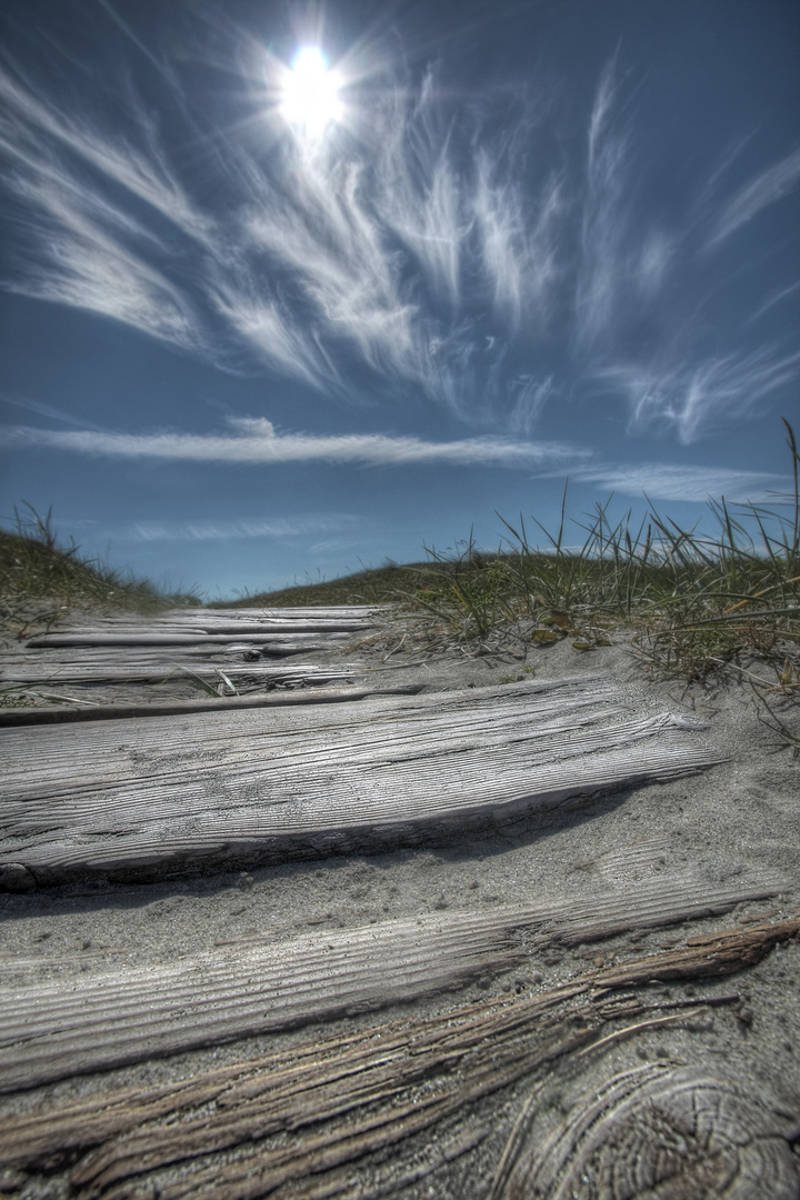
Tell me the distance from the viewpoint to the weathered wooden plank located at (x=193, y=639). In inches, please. The weathered wooden plank located at (x=193, y=639) sits about 90.3 in away.
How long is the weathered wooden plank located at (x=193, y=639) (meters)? It measures roughly 1.100 m.
